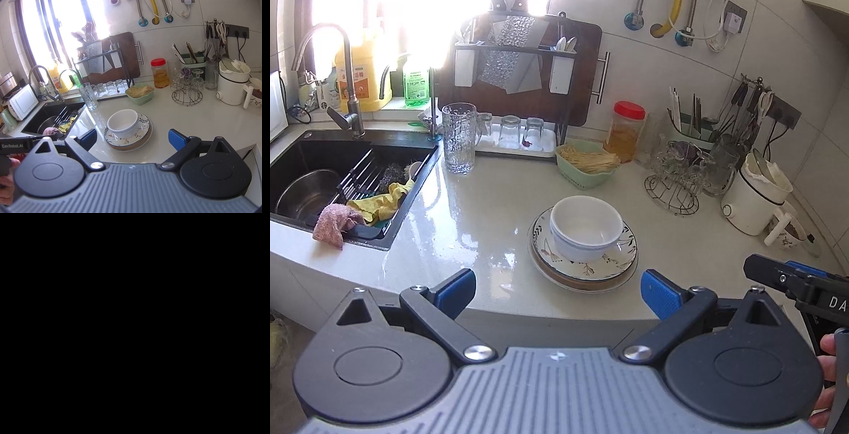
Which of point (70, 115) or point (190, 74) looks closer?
point (190, 74)

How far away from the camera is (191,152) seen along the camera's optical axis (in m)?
0.066

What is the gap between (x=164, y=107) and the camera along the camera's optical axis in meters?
0.584

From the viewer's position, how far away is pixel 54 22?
2.477 ft

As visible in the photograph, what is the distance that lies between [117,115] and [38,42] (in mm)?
1257

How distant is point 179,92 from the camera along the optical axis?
0.647 metres

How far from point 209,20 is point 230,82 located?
44.5 cm

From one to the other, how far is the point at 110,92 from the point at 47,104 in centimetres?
77.9

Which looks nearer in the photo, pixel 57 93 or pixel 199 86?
pixel 199 86

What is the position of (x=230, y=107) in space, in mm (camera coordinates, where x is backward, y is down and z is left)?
(-441, 35, -471)

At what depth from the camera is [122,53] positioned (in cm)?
67.2

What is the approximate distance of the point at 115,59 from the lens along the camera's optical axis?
627 millimetres

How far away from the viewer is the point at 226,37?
473mm

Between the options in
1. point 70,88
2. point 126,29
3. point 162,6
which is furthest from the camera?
point 70,88

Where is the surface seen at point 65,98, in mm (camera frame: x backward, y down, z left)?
(-1010, -20, 628)

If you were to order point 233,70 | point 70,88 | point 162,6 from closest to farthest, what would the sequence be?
1. point 233,70
2. point 162,6
3. point 70,88

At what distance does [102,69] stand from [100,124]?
31.4 centimetres

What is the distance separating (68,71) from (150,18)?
0.863m

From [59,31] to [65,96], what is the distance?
2.048 ft

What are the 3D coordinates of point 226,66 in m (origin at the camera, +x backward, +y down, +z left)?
(-0.395, -0.150, -0.414)

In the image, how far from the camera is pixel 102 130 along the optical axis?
0.552m

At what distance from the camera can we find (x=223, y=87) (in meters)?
0.448

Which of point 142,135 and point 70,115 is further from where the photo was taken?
point 70,115
